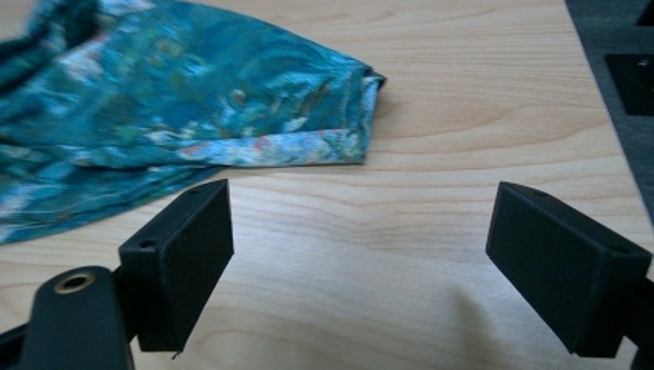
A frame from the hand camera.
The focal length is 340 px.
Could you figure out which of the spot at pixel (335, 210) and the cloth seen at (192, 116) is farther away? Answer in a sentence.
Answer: Ranking the spot at pixel (335, 210) and the cloth seen at (192, 116) by depth, the farther comes out as the cloth seen at (192, 116).
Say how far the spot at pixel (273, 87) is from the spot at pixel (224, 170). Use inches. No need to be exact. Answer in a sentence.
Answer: The direct distance between the spot at pixel (273, 87) and the spot at pixel (224, 170) works out to 2 inches.
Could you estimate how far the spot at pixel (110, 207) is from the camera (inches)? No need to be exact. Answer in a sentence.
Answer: The image puts the spot at pixel (110, 207) at a depth of 6 inches.
